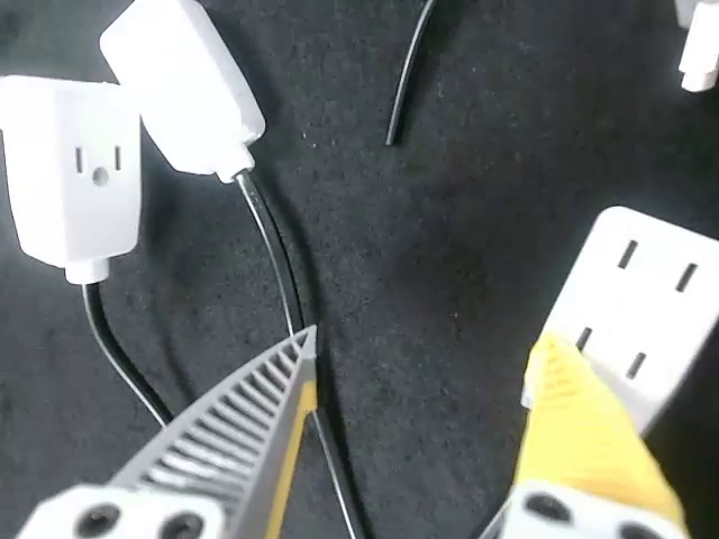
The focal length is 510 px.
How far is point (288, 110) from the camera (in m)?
0.15
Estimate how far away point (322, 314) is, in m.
0.16
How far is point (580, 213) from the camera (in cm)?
13.4
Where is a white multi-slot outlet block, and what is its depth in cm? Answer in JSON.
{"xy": [652, 292], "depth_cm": 12.1}
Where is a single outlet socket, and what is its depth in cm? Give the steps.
Location: (73, 168)
Endpoints: (70, 81), (70, 266)
Size in the image = 266 − 81 = 185 px
Real size ≈ 5.6 cm
Depth = focal length × real size / size in the image = 510 × 5.6 / 185 = 15.4 cm
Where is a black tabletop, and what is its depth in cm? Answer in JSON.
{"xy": [472, 168], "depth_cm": 14.0}
